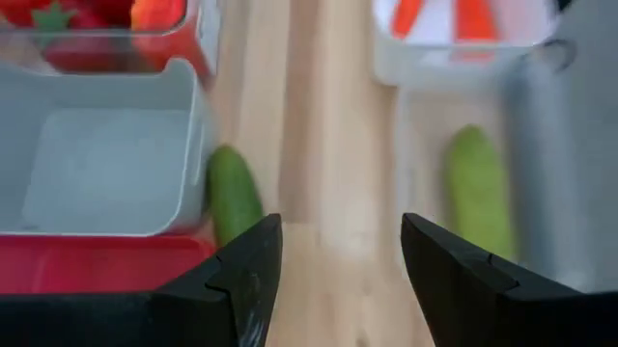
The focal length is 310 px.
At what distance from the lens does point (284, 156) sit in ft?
1.010

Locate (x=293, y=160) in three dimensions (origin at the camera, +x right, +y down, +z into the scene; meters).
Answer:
(-0.020, -0.015, 0.307)

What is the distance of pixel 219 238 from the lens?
0.828 ft

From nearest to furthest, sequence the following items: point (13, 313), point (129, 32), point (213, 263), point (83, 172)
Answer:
point (13, 313)
point (213, 263)
point (129, 32)
point (83, 172)

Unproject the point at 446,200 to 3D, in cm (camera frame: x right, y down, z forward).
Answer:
(12.5, 2.3, 29.6)

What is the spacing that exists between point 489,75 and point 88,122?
0.389m

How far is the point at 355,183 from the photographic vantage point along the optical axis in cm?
30.1

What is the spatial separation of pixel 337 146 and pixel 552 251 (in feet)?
0.652

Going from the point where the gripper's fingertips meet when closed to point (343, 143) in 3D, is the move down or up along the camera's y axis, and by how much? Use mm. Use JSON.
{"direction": "up", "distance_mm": 51}

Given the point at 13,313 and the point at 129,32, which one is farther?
the point at 129,32

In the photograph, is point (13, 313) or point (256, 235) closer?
point (13, 313)

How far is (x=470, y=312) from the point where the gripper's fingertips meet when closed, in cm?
4.9

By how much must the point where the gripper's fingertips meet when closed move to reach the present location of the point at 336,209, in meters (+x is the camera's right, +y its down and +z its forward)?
(0.011, 0.013, 0.185)

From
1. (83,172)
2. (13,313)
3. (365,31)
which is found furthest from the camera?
(365,31)

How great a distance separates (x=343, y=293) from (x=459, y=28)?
29.4cm

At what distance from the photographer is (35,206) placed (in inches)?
11.49

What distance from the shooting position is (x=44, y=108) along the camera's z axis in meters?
0.304

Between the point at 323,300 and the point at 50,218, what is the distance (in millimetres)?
264

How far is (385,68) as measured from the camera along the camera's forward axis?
29.7 cm

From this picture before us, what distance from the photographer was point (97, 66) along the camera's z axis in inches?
11.17

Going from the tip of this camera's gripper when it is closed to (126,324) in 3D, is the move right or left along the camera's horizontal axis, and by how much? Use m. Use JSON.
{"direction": "left", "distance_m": 0.032}

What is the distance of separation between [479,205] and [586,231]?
0.233 feet

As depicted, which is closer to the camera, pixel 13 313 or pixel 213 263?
pixel 13 313

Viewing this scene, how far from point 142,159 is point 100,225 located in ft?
0.231

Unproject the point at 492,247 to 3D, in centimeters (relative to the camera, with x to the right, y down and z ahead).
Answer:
(14.3, 5.7, 24.9)

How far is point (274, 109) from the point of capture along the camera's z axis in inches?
12.60

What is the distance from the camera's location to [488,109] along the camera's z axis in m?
0.318
